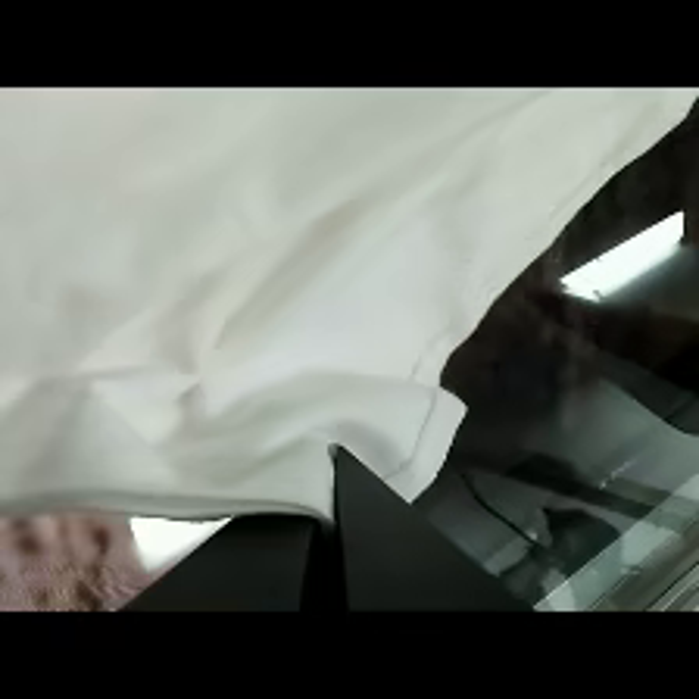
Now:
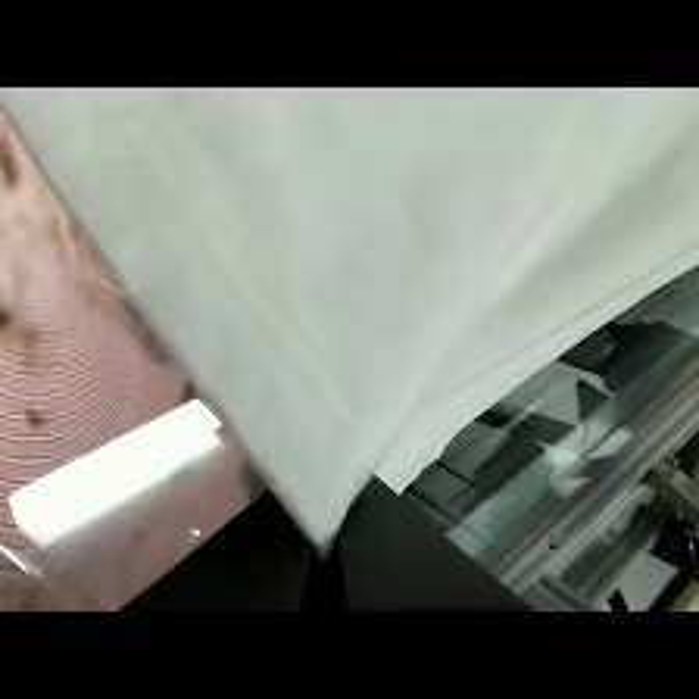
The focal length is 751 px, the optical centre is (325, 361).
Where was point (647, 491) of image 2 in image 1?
out of view
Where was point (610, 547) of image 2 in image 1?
out of view
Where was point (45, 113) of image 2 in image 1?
out of view
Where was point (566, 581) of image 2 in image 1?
out of view
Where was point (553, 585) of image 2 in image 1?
out of view
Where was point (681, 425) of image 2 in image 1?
out of view
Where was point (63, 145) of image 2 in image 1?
out of view
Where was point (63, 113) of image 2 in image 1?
out of view
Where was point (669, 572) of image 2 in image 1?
out of view
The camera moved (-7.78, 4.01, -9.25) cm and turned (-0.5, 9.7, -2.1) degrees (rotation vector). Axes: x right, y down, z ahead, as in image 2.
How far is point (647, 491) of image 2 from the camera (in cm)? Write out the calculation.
Match in image 1: out of view, so can't triangulate
Depth by eye ≈ 62.6 cm
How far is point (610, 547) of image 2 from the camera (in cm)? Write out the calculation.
Match in image 1: out of view, so can't triangulate
Depth by eye ≈ 63.6 cm
